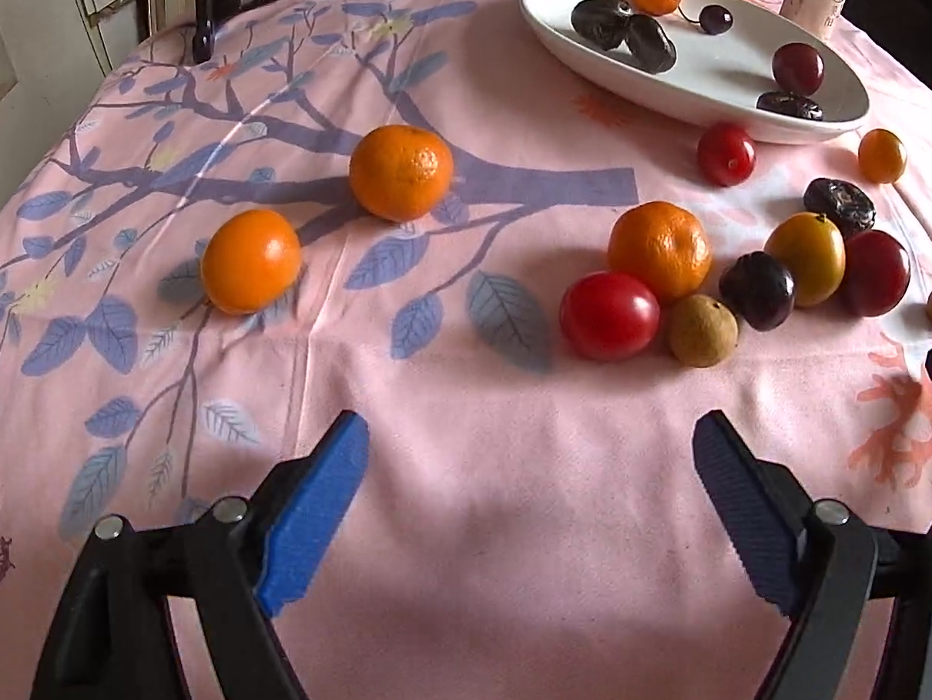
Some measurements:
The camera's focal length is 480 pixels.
Using column numbers that increase to the right, is the column of the tomato at x=608, y=314 the bigger number compared with the dark plum at x=757, y=289?
Answer: no
Would a hand coming straight in from the right edge of the frame pass the tomato at x=608, y=314's horizontal position before reaching the dark plum at x=757, y=289's?
Answer: no
